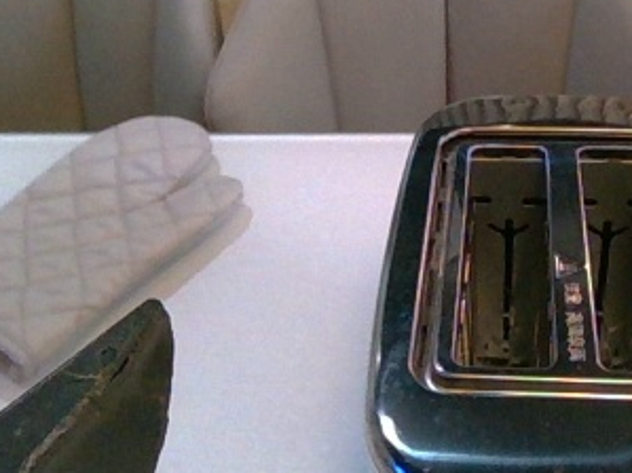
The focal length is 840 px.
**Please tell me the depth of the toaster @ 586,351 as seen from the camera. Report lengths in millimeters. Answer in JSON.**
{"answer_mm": 302}

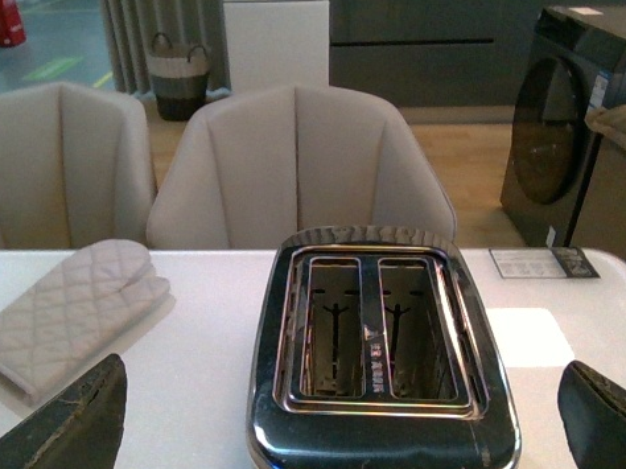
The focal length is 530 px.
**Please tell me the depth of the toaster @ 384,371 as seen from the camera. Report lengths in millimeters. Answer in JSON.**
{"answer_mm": 315}

